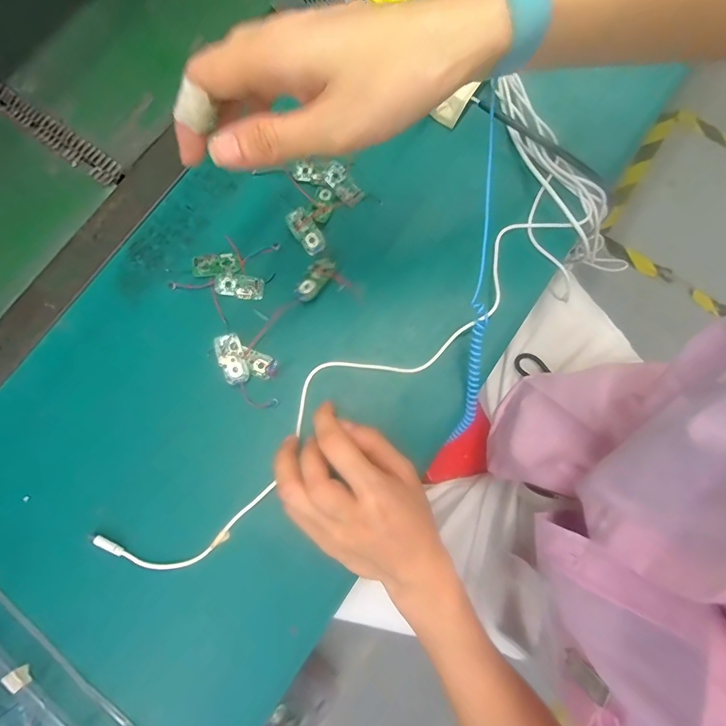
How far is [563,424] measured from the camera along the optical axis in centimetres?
43.1

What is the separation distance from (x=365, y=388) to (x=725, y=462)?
0.21 metres

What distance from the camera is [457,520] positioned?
538 millimetres

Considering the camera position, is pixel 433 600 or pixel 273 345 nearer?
pixel 433 600

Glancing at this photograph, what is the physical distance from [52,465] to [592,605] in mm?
380

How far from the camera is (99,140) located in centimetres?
37.0

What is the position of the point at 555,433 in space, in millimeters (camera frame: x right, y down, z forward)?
(194, 71, 431)

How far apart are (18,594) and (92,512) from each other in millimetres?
70

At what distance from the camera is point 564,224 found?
35.3cm

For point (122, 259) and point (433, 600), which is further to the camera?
point (122, 259)

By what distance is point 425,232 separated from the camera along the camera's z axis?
0.36 meters

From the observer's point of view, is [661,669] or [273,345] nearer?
[661,669]

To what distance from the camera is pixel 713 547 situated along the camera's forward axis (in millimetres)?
195

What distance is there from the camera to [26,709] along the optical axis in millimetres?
283

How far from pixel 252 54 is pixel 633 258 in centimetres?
123.5

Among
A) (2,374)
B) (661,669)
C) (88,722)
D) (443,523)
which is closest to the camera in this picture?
(661,669)

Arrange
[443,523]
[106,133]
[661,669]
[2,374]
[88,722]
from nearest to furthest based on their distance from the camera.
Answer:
[661,669]
[88,722]
[2,374]
[106,133]
[443,523]

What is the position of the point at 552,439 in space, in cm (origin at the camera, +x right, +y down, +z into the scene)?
(19.0, 7.6, 42.9)

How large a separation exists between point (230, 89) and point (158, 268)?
0.19 meters

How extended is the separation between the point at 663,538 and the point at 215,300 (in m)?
0.33

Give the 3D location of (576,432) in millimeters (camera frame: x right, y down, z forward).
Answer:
(209, 68, 418)

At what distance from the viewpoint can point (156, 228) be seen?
35.5 centimetres

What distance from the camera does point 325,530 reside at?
0.894 ft
